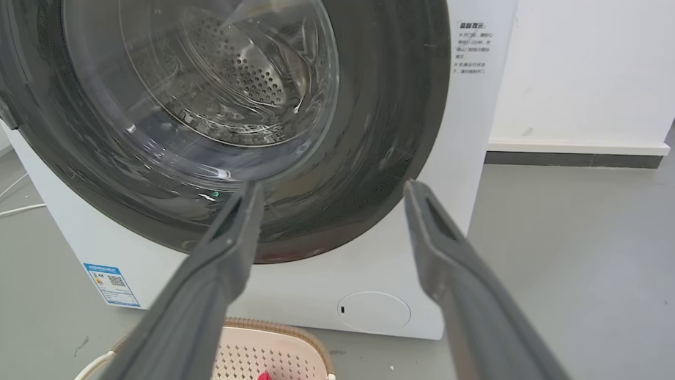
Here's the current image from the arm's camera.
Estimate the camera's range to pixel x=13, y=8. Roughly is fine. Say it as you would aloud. Thirty-four centimetres
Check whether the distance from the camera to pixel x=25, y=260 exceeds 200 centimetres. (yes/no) No
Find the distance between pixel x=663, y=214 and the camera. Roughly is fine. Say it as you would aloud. Eighty-nine centimetres
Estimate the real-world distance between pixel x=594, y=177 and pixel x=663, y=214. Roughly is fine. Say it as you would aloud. Eighteen centimetres
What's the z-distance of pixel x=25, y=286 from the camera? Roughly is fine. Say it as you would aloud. Seventy-nine centimetres
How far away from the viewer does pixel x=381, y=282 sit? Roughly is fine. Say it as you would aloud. Fifty-five centimetres
